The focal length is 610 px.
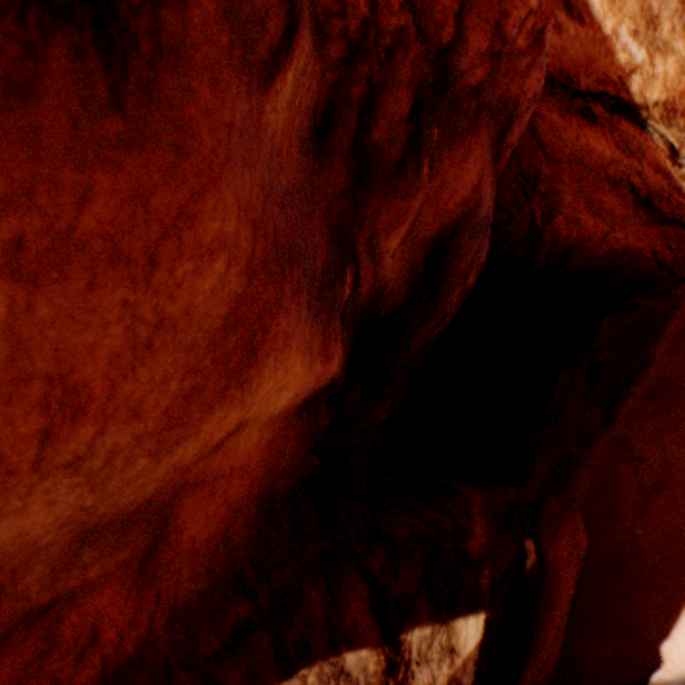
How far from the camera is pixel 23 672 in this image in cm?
235

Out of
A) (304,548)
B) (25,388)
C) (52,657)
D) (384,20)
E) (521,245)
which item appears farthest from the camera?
(521,245)

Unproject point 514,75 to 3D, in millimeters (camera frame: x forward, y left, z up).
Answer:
(5553, -1498, 2363)

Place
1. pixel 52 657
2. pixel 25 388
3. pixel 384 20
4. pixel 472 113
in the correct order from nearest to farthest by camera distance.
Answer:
pixel 25 388, pixel 52 657, pixel 384 20, pixel 472 113

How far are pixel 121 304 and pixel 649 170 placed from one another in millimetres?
8946

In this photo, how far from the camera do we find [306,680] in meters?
2.76

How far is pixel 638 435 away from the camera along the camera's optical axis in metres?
5.95

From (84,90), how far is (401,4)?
298 cm

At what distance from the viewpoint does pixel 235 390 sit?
2801 millimetres

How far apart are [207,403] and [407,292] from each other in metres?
2.62

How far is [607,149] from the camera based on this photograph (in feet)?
28.7

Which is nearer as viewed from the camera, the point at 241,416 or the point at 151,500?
the point at 151,500

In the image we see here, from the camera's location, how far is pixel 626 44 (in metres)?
9.04

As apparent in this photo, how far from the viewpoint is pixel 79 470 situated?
226 centimetres

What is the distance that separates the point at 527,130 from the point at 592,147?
987 millimetres

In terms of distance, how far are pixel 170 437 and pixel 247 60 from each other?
5.62ft

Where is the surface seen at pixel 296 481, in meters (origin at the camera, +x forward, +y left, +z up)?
(3.73, 0.29, -0.86)

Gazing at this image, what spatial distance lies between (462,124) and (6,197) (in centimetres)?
399

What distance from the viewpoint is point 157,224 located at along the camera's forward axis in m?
2.19

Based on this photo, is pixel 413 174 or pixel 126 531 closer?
pixel 126 531

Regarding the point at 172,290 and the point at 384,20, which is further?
the point at 384,20

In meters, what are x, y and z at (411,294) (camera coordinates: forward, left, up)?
(5.04, -0.54, 0.39)

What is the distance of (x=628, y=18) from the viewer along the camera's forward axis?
9.01 m
